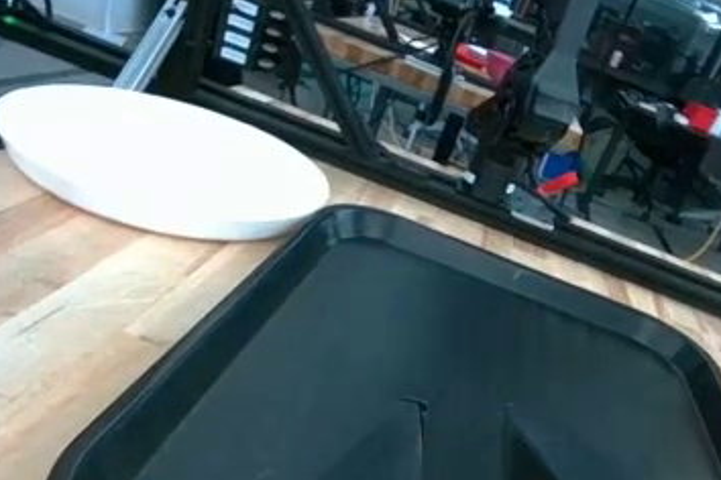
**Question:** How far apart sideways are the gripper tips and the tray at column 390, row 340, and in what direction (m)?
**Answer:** Left by 0.027 meters.

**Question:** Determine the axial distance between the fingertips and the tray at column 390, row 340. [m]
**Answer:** About 0.310 meters.

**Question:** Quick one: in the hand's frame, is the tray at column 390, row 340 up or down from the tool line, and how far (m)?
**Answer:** Down by 0.105 meters.

